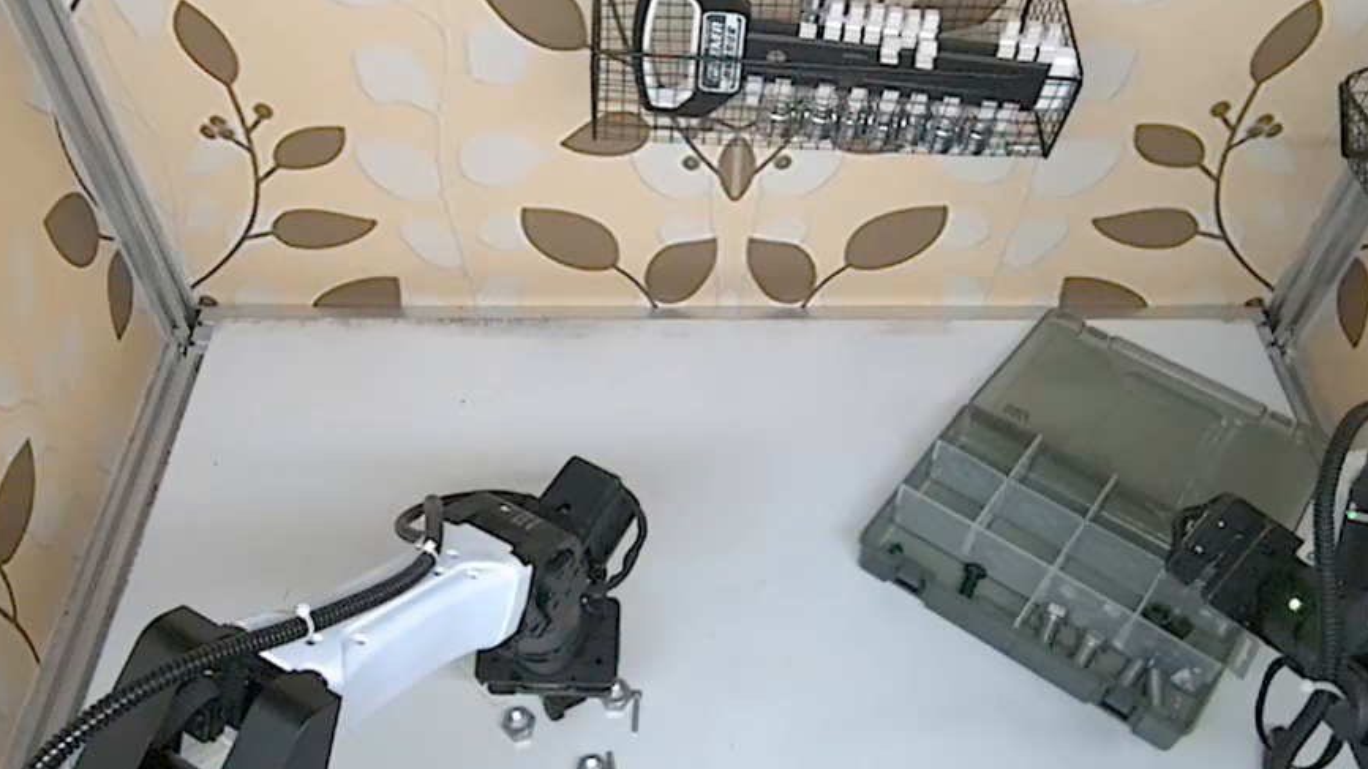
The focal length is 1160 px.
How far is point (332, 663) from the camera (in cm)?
51.0
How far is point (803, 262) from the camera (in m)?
1.219
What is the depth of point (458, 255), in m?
1.211
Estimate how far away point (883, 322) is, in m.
1.221
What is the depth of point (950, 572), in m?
1.021
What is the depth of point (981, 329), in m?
1.224
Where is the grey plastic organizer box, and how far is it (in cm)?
(1070, 480), 106.5 cm
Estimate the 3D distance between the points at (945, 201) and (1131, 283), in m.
0.241
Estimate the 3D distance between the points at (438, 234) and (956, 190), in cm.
52.2
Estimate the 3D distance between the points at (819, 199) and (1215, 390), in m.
0.437
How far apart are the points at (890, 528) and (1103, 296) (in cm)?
40.2
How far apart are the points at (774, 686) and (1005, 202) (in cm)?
53.2
